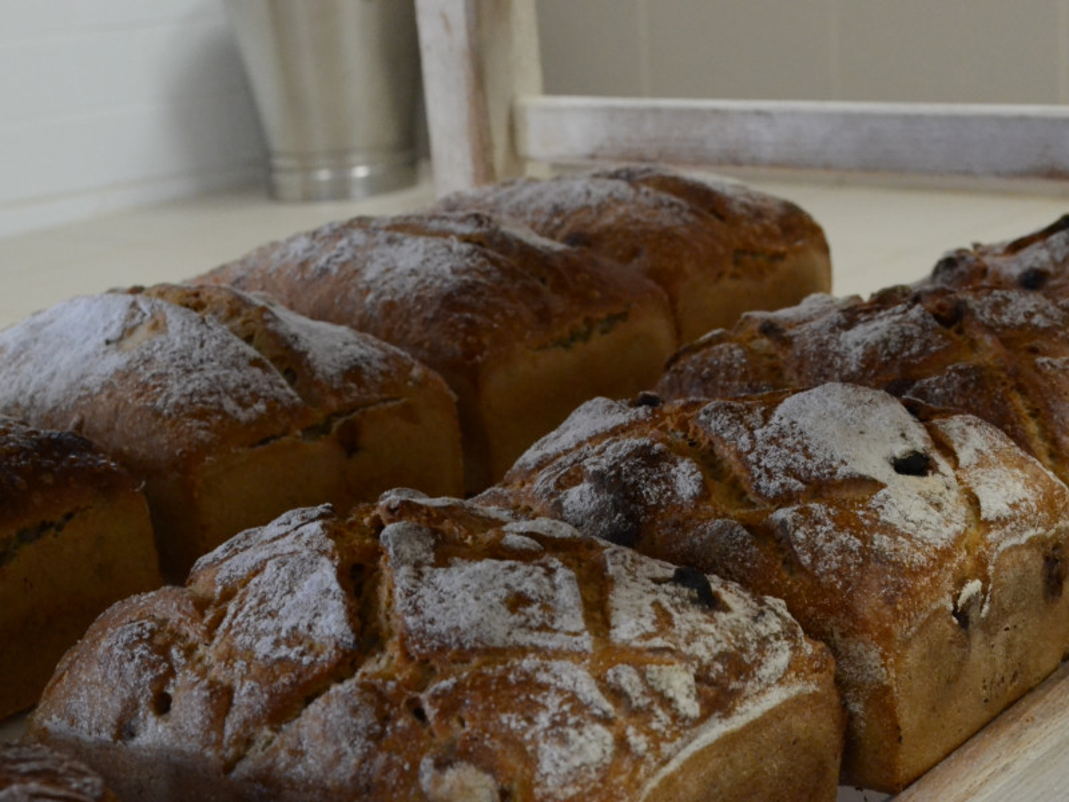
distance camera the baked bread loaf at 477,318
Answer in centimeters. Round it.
I'd say 83 centimeters.
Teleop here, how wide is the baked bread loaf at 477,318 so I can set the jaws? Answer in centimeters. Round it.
Maybe 11 centimeters.
